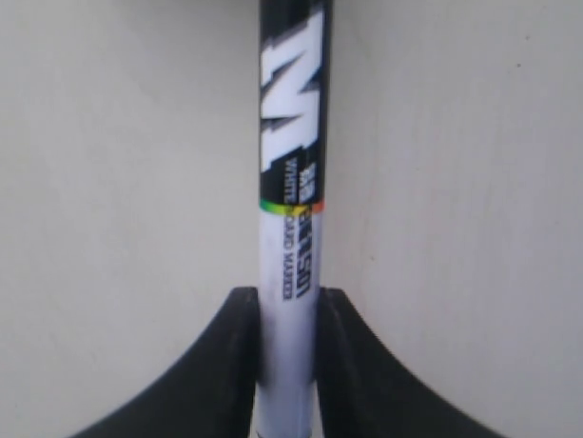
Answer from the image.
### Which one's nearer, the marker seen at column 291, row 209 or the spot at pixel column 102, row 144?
The marker seen at column 291, row 209

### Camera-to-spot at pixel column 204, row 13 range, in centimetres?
13.1cm

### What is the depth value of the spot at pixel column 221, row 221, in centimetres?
17.0cm

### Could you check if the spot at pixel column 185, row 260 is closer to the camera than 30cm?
Yes

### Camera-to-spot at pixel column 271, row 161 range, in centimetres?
9.3cm

